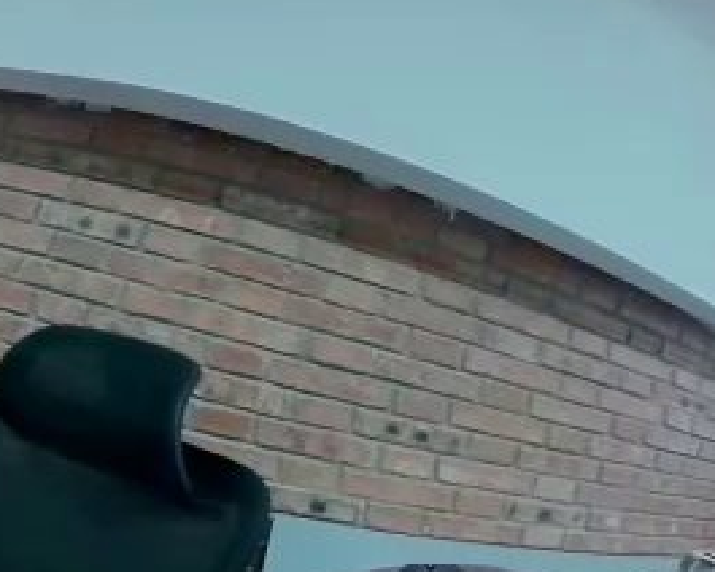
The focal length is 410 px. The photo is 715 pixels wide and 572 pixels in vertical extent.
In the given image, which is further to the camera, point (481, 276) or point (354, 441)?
point (481, 276)

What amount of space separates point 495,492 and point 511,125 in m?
0.760

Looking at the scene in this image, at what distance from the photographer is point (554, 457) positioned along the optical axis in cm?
78.8

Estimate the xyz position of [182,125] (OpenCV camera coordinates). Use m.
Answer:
(-0.357, -0.332, 0.816)

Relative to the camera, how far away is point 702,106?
0.877m

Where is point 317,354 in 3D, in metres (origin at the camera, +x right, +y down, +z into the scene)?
(-0.078, 0.129, 0.770)

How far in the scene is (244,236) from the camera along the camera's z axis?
0.794 m

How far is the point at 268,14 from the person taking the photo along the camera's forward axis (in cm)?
73.6

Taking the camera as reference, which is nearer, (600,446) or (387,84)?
(387,84)

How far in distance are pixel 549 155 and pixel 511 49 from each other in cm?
25.2

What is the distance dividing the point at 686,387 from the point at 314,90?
1.146 meters

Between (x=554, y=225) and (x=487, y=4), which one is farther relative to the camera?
(x=487, y=4)

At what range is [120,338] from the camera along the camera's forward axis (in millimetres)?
522

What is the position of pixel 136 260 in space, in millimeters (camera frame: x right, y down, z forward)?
(-422, -59, 761)

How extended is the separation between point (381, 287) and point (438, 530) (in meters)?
0.517

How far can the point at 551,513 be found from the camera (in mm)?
761

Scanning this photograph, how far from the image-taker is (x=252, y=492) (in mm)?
452

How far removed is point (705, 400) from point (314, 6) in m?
1.364

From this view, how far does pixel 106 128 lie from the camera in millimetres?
797

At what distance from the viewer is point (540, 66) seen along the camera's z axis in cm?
80.0

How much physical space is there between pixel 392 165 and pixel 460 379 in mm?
434
